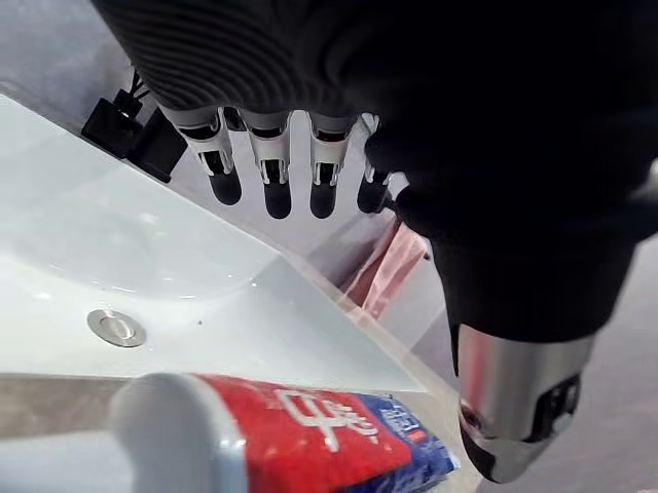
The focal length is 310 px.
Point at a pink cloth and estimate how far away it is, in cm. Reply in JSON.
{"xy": [371, 288], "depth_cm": 81.3}
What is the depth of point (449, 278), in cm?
6.3
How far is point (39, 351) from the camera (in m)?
0.216
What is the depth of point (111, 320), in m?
0.291
